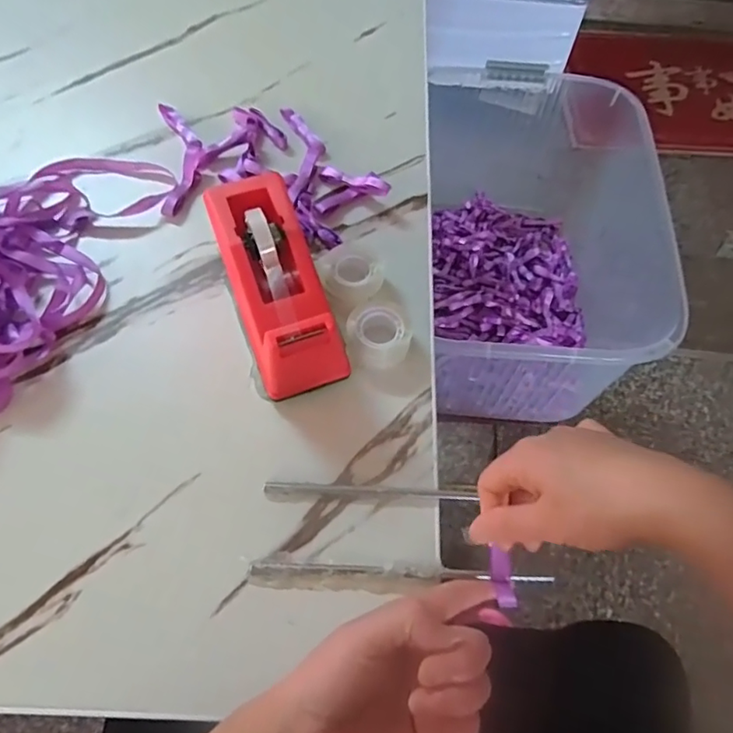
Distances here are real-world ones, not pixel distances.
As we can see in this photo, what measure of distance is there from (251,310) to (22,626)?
0.752ft

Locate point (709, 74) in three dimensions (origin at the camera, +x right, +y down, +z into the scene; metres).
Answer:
(1.206, -1.028, 1.934)

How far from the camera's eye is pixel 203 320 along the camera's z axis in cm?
41.8

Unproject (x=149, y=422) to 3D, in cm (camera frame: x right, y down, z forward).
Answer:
(-14.9, 3.8, 37.8)

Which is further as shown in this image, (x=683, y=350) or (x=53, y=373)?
(x=683, y=350)

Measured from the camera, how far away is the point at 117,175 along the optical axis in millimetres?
487

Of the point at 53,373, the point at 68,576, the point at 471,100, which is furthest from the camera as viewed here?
the point at 471,100

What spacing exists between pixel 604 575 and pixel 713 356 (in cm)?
61.5

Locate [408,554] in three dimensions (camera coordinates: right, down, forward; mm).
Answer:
(26, 118, 344)

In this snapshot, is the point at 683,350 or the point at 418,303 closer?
the point at 418,303

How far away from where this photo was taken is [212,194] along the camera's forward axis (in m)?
0.393

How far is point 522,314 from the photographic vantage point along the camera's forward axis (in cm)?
83.4

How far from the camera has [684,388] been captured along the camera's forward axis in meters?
1.269

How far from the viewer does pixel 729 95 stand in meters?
1.818

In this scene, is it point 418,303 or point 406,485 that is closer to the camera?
point 406,485

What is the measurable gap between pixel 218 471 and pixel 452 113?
59.37 inches

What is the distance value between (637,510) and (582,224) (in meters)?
0.871

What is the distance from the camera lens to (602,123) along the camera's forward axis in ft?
4.919

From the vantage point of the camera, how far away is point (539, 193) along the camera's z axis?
166.4 centimetres

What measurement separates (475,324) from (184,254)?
492mm

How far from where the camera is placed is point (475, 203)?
39.14 inches

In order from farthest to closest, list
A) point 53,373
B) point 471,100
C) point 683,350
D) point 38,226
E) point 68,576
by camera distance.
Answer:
1. point 471,100
2. point 683,350
3. point 38,226
4. point 53,373
5. point 68,576

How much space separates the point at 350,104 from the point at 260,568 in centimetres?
43.8
